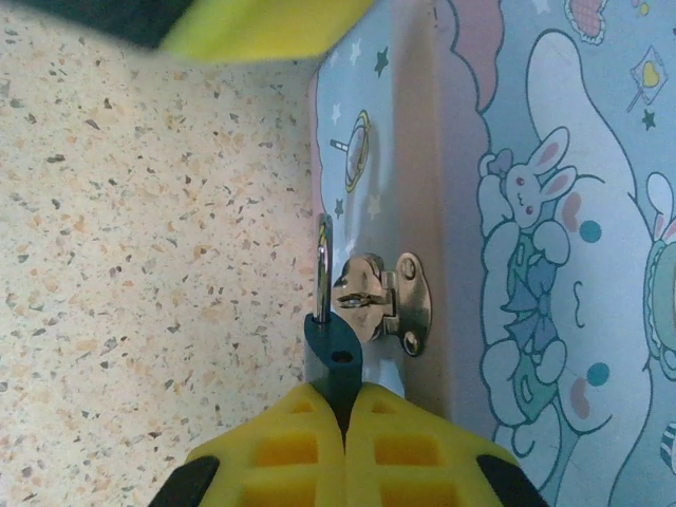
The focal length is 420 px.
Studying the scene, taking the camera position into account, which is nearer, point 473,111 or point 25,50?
point 473,111

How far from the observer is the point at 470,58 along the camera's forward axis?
0.085 m

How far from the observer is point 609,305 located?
0.335 feet

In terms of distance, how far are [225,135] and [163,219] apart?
34 millimetres

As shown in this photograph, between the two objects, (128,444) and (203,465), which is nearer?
(203,465)

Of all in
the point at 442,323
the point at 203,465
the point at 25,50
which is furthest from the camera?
the point at 25,50

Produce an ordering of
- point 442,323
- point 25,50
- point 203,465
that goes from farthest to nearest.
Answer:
point 25,50, point 442,323, point 203,465

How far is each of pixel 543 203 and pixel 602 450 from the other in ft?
0.204

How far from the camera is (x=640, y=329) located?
0.107 meters

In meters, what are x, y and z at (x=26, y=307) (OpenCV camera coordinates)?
(-0.086, 0.014, 0.112)

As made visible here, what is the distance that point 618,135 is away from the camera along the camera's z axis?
10.6cm

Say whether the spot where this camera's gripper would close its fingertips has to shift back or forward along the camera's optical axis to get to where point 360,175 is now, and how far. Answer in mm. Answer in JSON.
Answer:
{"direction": "forward", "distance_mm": 21}

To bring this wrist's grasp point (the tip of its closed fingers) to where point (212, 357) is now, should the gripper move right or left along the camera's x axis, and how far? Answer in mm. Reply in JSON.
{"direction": "left", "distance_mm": 42}

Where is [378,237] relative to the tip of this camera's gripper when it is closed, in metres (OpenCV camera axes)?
(0.009, -0.040, 0.012)

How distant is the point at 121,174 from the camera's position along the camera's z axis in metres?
0.123

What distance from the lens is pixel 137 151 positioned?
4.94 inches

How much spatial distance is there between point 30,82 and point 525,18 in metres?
0.130

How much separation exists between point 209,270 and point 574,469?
0.113 meters

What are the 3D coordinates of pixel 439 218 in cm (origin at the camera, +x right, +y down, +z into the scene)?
(2.0, -0.8, 8.2)

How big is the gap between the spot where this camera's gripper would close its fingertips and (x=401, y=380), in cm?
1.5

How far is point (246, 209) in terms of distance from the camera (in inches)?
5.49

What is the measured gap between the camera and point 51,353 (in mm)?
114

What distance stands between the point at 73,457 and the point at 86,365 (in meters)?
0.026

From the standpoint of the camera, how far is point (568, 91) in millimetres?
98

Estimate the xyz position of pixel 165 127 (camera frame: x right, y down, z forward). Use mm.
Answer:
(-55, -41, 129)

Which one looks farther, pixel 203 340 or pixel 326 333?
pixel 203 340
